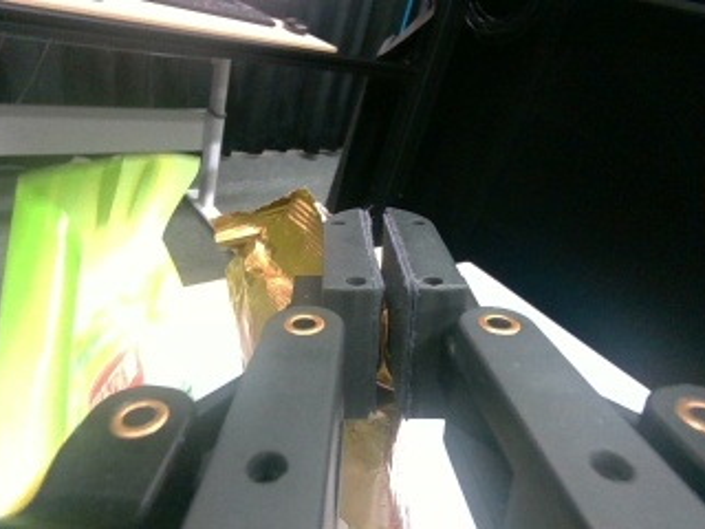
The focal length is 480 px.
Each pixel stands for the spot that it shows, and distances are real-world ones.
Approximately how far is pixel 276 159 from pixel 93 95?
964 millimetres

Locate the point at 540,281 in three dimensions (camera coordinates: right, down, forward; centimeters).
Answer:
(45.8, 4.0, 117.4)

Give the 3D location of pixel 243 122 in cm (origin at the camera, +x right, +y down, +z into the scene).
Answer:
(-52.6, -68.4, 229.0)

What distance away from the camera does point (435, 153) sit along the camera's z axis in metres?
1.41

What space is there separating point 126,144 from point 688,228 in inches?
62.92

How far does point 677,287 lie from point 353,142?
90.2 cm

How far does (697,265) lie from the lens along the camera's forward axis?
923 mm

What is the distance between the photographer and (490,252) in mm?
1281

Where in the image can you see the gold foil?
(274, 245)

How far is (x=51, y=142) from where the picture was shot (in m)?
1.44

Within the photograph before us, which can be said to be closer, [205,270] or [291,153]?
[205,270]

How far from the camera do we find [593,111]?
105.0cm

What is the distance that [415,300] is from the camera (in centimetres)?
8.4

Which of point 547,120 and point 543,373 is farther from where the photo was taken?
point 547,120

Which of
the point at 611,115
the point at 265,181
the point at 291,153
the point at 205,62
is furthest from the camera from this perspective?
the point at 291,153

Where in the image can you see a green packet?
(80, 331)

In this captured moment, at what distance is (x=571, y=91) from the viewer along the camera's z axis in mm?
1082

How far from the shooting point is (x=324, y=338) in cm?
7.3

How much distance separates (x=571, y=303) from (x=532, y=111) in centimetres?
46.8
